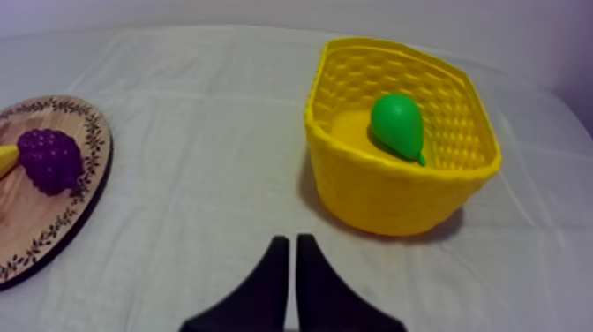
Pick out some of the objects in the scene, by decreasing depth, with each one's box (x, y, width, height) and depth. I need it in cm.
- green toy pear: [371, 94, 54, 72], 35.7 cm
- purple toy grapes: [17, 129, 67, 67], 26.5 cm
- yellow basket: [305, 38, 197, 198], 26.3 cm
- round wooden plate: [0, 96, 112, 194], 25.2 cm

